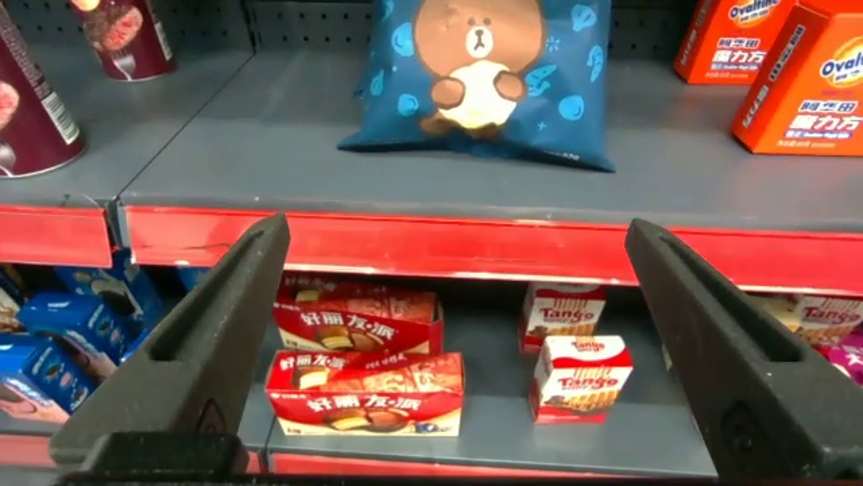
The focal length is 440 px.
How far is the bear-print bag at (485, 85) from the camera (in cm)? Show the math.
Actual size ≈ 17.6 cm
Endpoints: (358, 85), (604, 85)
Size in pixels = 604 - 358 = 246 px
Depth = focal length · actual size / size in pixels = 440 · 17.6 / 246 = 31.5 cm
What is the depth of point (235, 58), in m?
0.51
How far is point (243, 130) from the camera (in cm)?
37.5
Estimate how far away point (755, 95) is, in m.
0.34
